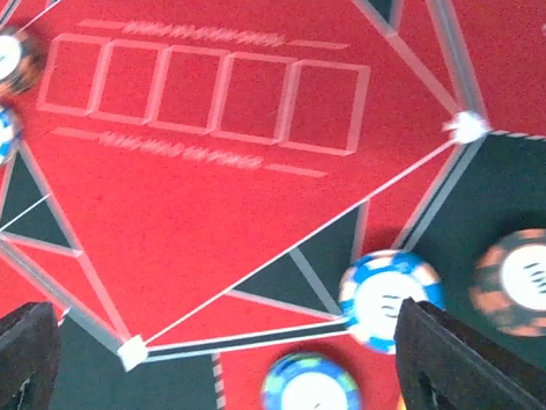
Query: Forward gap along the tool axis between gripper tips and the chip at pixel (530, 287), in cm?
Result: 7.8cm.
Query: With respect to the gripper, is the chip at pixel (530, 287) located on the left or on the right?
Result: Right.
